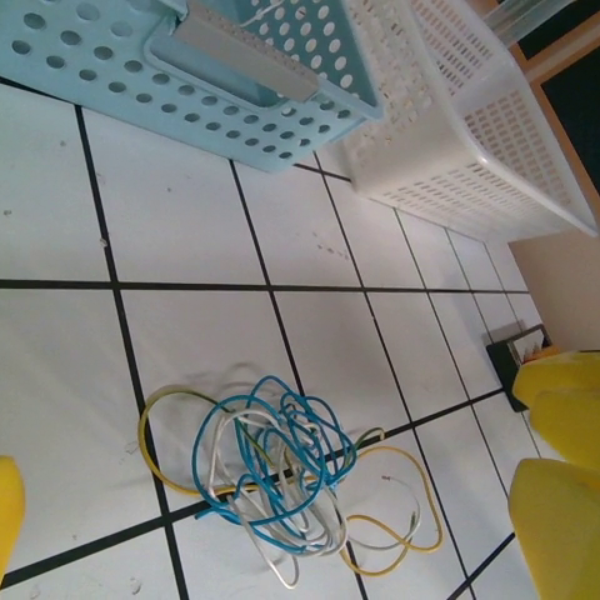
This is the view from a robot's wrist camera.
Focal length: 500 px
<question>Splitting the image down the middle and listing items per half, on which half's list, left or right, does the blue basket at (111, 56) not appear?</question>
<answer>Right.</answer>
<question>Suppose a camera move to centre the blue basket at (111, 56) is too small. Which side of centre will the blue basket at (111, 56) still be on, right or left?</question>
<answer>Left.</answer>
